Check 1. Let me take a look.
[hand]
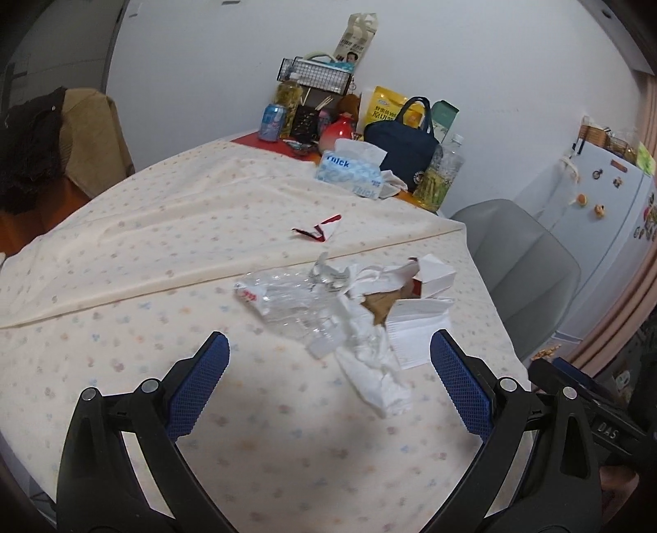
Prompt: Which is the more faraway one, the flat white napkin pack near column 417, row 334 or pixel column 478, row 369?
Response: flat white napkin pack near column 417, row 334

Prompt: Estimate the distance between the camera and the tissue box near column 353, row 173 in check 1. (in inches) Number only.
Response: 19.1

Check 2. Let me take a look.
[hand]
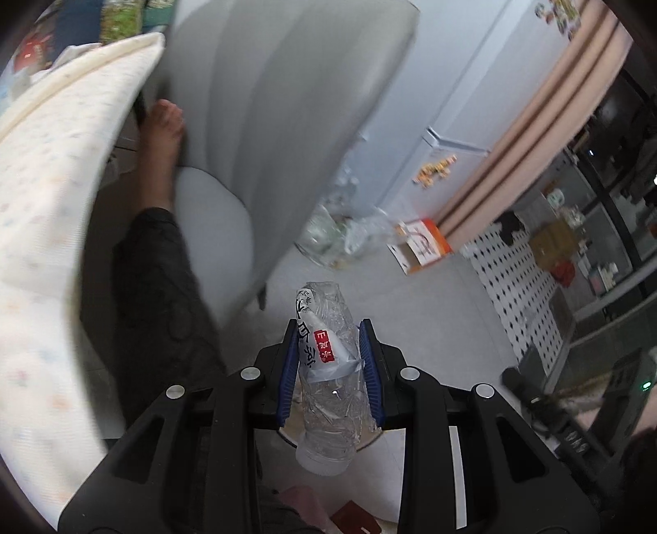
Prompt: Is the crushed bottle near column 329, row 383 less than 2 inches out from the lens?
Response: No.

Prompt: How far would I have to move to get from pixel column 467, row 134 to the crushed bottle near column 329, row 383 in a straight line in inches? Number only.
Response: 34.5

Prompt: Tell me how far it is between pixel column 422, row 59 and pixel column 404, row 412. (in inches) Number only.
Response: 34.7

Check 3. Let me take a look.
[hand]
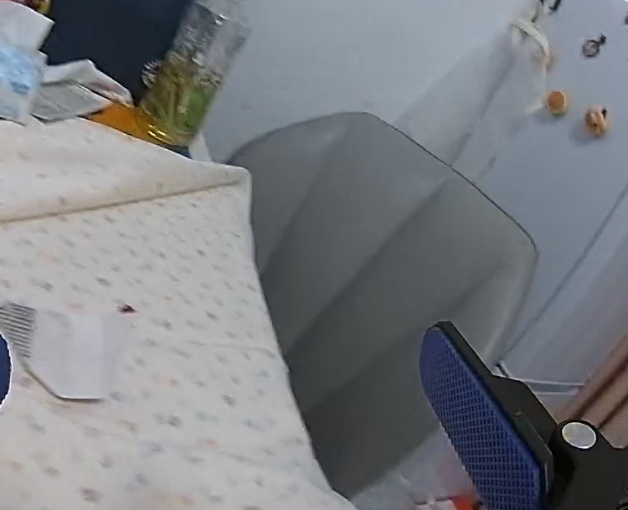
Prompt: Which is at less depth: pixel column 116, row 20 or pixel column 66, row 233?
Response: pixel column 66, row 233

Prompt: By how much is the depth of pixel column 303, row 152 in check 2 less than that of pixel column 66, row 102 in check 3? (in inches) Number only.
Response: 10.5

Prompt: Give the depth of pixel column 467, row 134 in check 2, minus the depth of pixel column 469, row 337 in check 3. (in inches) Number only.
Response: 4.1

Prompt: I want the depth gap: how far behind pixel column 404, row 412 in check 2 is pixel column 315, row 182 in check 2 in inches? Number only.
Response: 8.3

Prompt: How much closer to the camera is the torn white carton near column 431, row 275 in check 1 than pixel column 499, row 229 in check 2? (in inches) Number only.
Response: 57.0

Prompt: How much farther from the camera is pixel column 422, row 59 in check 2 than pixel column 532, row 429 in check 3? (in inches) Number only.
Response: 18.6

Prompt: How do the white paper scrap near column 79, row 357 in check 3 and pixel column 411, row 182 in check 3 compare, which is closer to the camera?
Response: white paper scrap near column 79, row 357 in check 3

